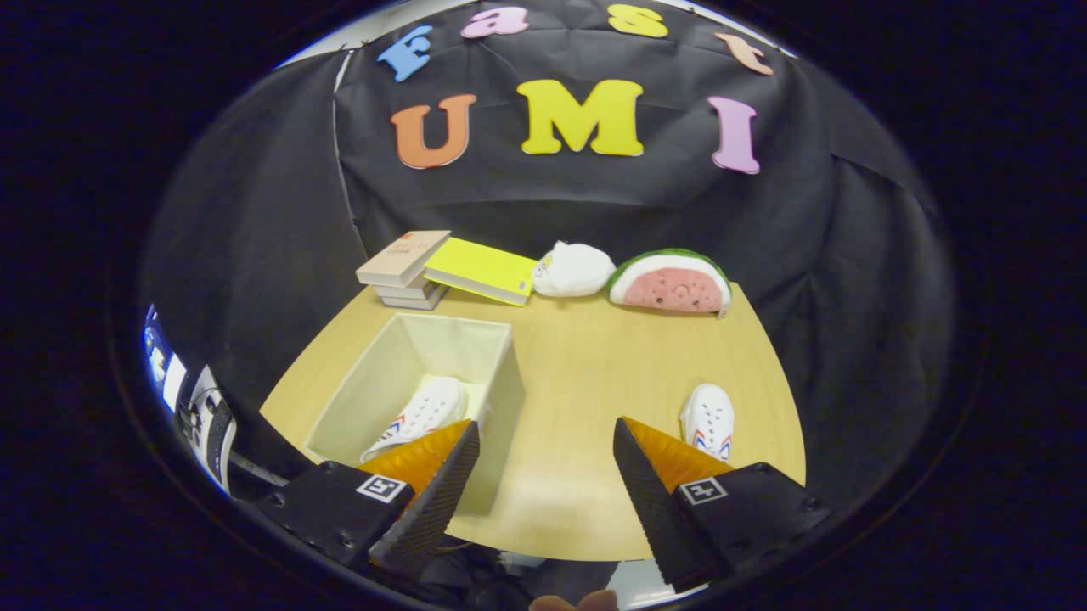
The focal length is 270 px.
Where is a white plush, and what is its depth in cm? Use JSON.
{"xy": [575, 268], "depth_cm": 61.0}
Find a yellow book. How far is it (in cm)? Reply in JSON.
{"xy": [470, 266], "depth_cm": 63.9}
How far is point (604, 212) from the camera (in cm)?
78.2
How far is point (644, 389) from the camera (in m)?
0.434
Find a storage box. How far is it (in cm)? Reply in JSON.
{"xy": [425, 346], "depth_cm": 41.5}
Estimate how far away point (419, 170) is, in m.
0.739
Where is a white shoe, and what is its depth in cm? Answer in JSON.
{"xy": [707, 417], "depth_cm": 32.1}
